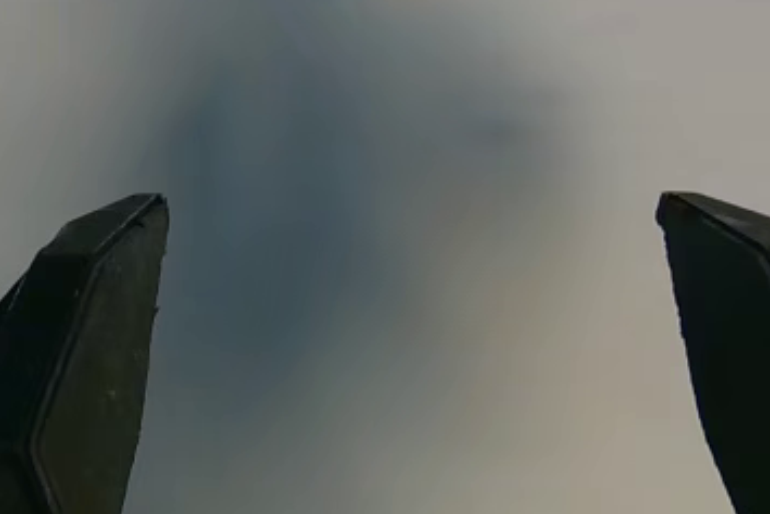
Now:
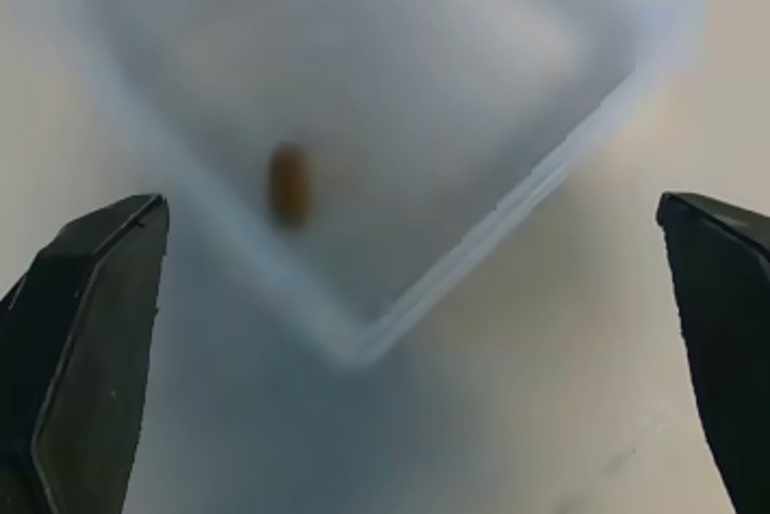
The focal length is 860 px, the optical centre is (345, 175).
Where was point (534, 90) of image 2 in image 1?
out of view
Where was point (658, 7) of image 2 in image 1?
out of view
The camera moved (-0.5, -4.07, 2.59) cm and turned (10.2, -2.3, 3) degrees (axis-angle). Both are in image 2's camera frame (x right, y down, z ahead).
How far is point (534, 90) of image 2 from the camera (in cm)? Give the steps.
Same point in image 1: out of view, so can't triangulate
Depth: about 20.1 cm
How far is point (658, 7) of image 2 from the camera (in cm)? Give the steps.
Same point in image 1: out of view, so can't triangulate
Depth: about 20.4 cm
